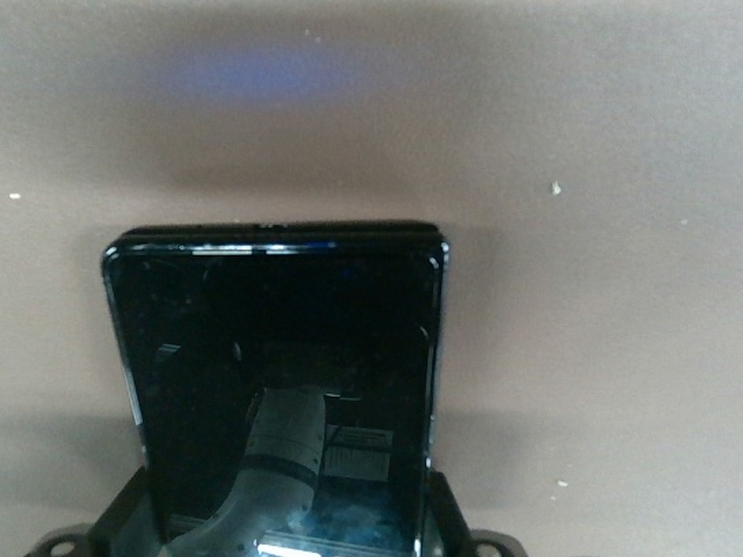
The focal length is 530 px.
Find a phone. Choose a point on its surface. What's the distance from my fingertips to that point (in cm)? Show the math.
Where the fingertips would meet: pixel (296, 491), depth ≈ 16.4 cm
Phone: pixel (277, 343), depth ≈ 11.7 cm
Forward = object depth − fingertip depth = 11.7 − 16.4 = -4.7 cm
Right of the fingertips ≈ -0.1 cm
Down from the fingertips ≈ -5.0 cm
Straight-line distance = √(forward² + right² + down²) = √((-4.7)² + (-0.1)² + (-5.0)²) = 6.9 cm
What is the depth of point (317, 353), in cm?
11.8
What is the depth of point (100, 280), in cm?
11.8
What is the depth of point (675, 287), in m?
0.12
